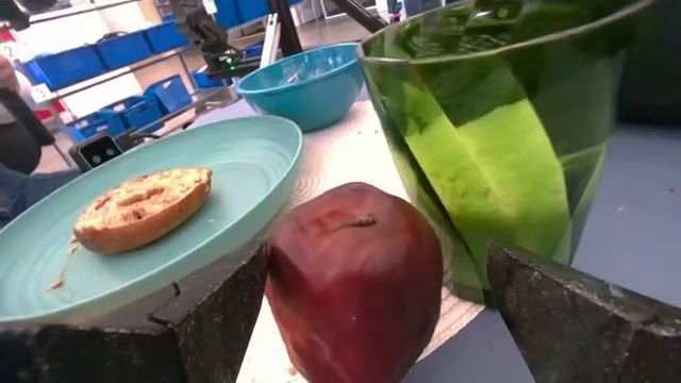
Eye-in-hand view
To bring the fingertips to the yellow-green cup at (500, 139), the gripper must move 3.5cm to the right, 3.5cm up and 0.3cm forward.
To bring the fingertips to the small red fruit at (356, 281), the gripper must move 0.6cm to the left, 0.1cm down and 1.5cm back.
